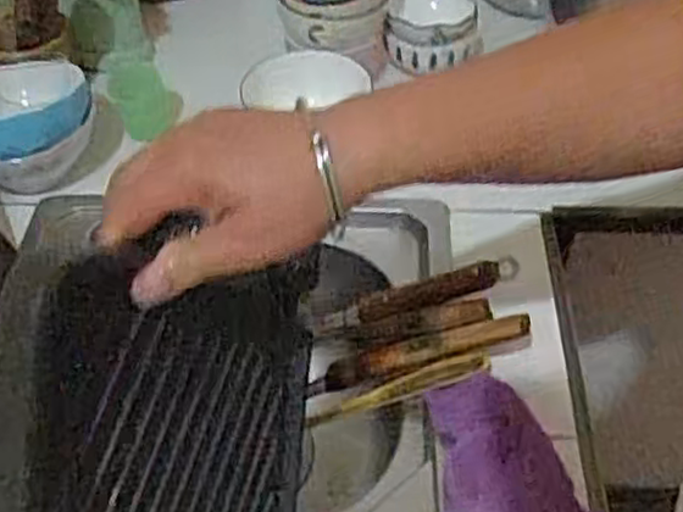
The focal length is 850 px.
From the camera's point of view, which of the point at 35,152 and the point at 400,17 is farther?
the point at 400,17

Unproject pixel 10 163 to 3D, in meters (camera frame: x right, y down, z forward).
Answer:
(-0.311, -0.087, 0.789)

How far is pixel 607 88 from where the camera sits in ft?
1.349

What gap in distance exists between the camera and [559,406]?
2.186 feet

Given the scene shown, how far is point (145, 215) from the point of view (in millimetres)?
374

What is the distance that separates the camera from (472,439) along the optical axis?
2.067 feet

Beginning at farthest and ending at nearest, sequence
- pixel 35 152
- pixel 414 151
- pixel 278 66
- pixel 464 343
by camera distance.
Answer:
pixel 278 66 → pixel 35 152 → pixel 464 343 → pixel 414 151

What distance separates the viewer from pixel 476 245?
30.64 inches

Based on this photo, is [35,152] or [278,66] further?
[278,66]

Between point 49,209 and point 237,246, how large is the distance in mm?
522

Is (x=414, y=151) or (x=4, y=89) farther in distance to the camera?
(x=4, y=89)

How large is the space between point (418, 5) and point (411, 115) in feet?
1.882

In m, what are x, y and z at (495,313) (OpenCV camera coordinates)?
(0.123, 0.045, 0.687)

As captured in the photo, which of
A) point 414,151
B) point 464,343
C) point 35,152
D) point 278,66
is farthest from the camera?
point 278,66

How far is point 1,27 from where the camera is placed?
0.943m

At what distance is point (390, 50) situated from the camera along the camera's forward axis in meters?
0.945

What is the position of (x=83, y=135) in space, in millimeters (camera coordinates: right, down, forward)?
(-248, -116, 809)

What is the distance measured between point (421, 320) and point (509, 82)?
0.321m

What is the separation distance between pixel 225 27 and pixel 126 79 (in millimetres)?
261

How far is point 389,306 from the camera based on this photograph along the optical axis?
72.6 cm

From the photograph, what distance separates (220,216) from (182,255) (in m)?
0.024

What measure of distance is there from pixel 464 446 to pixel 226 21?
737 mm

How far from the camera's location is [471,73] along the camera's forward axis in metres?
0.410
